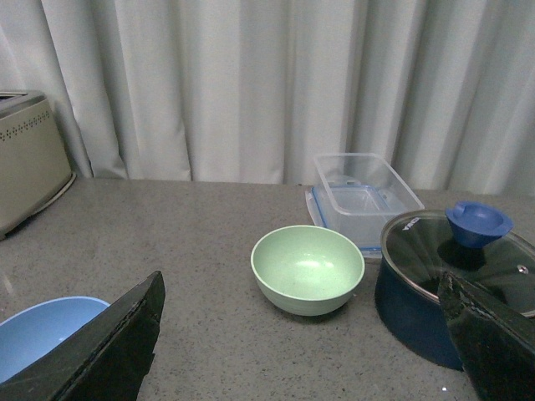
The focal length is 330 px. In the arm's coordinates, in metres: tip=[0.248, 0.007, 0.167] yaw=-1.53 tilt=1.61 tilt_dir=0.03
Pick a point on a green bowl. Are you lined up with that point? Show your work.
Green bowl: pixel (308, 269)
Going straight down, the gripper lands: below the image
Offset right in the image: about 0.044 m
Offset up in the image: about 0.278 m
Image right, in the arm's axes = (cos(yaw), sin(yaw)) = (cos(-1.53), sin(-1.53)) = (0.041, -0.999)
Image up, in the arm's axes = (-sin(yaw), cos(yaw)) = (0.999, 0.041)
Move = offset right * image right + offset up * image up = 0.044 * (0.041, -0.999) + 0.278 * (0.999, 0.041) = (0.280, -0.033) m
Goal = tip + move = (0.248, 0.007) + (0.280, -0.033) = (0.528, -0.026) m
Length of the move = sqrt(0.280^2 + (-0.033)^2) = 0.282 m
Lined up (within 0.02 m)? 0.282 >= 0.02, so no
